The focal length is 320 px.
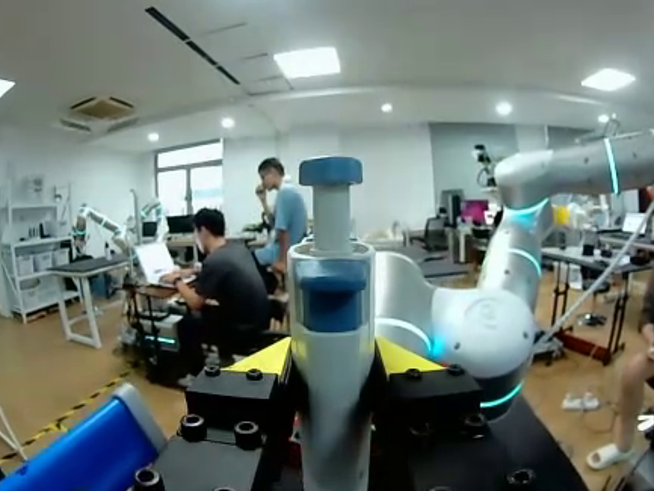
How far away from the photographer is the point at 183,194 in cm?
560.7

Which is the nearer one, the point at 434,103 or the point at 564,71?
the point at 564,71

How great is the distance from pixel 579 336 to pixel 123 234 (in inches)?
157.26

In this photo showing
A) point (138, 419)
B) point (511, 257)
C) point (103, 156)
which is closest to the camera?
point (138, 419)

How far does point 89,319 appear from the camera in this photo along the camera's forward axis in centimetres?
231.3

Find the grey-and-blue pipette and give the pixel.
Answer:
(331,343)

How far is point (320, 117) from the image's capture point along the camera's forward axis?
184.06 inches

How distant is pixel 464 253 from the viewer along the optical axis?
468.7 centimetres

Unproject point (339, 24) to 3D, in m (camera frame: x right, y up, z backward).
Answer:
(0.094, 1.784, -2.159)

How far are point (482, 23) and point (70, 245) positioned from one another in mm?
5679

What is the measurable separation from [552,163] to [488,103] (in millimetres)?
4343

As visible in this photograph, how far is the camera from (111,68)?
216.3 centimetres

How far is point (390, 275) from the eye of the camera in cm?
33.5

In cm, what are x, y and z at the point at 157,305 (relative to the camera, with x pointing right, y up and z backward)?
(-159.9, -59.8, -271.3)

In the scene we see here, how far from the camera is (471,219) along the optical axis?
15.844ft

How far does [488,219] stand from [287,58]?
3.965 meters

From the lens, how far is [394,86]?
3467mm

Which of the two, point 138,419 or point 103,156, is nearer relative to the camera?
point 138,419
